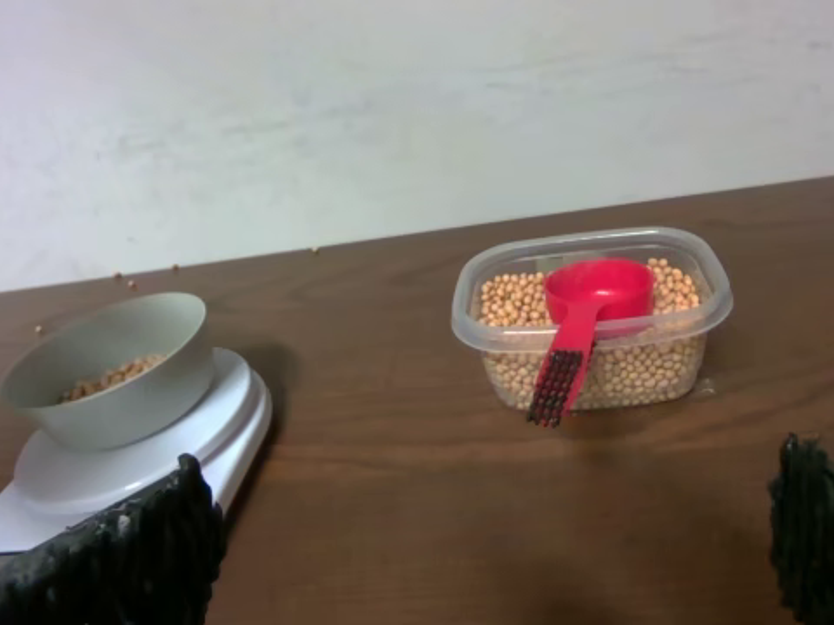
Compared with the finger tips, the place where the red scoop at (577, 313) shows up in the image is higher.
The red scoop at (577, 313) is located 212 mm from the end effector's fingertips.
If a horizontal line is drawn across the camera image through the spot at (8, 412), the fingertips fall below it.
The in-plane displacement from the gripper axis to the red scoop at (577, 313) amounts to 50 mm right and 54 mm down.
